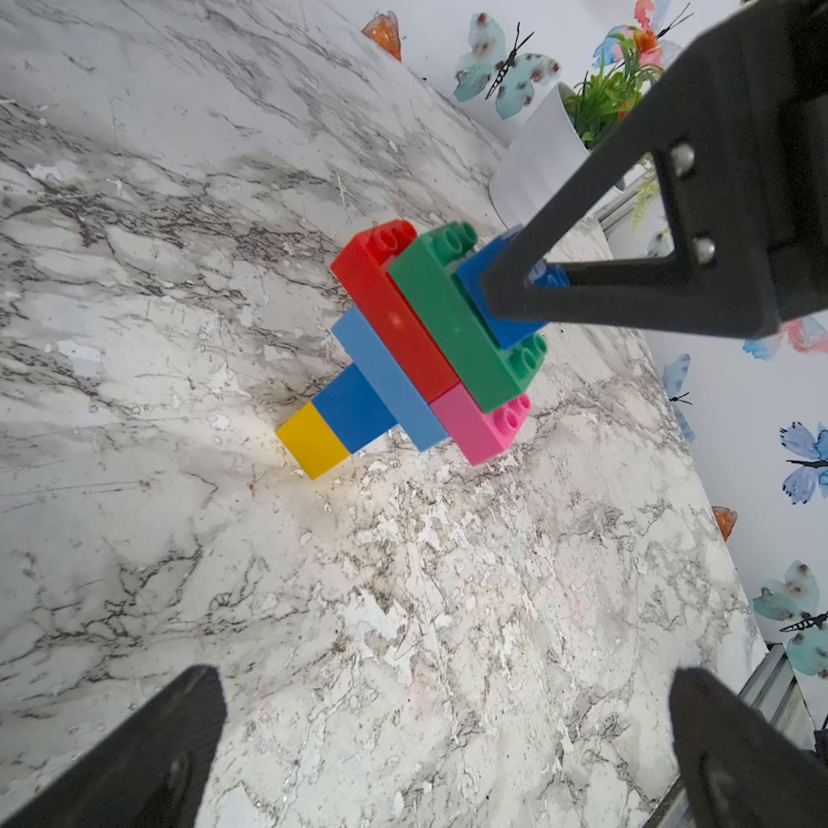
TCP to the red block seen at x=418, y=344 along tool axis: 4 in
